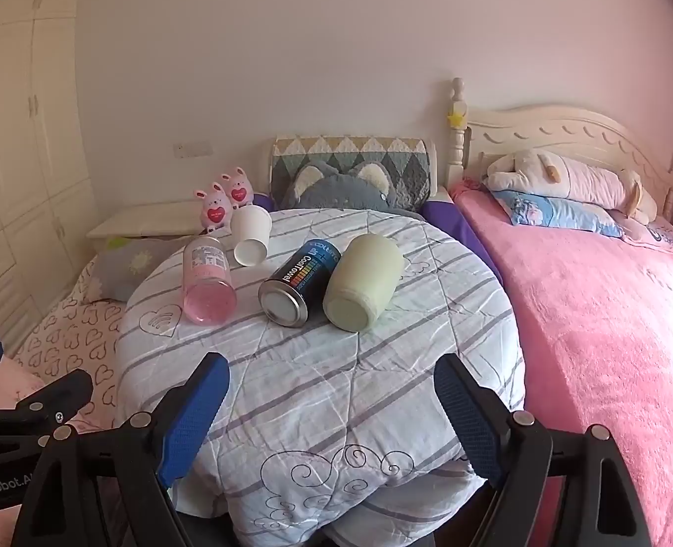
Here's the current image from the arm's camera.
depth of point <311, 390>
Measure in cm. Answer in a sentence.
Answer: From the lens, point <311, 390> is about 26.5 centimeters away.
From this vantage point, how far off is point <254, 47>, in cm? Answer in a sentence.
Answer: Point <254, 47> appears at a camera distance of 111.2 centimeters.
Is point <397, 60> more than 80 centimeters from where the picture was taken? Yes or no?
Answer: Yes.
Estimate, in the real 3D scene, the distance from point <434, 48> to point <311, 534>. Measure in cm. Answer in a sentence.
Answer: The real-world distance between point <434, 48> and point <311, 534> is approximately 156.6 centimeters.
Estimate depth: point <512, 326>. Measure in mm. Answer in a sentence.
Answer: Point <512, 326> appears at a camera distance of 340 millimeters.
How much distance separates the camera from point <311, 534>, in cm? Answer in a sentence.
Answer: The camera sees point <311, 534> at a depth of 23.4 centimeters.
